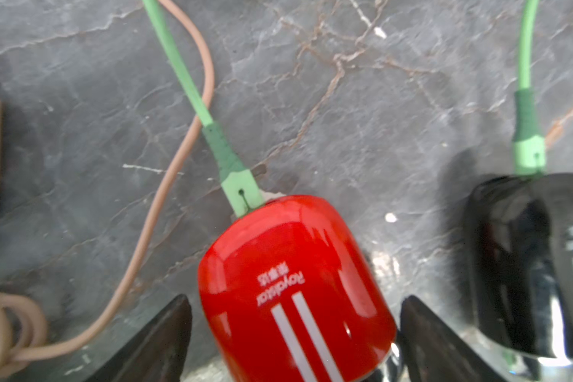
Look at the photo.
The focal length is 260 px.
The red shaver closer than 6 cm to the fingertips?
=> Yes
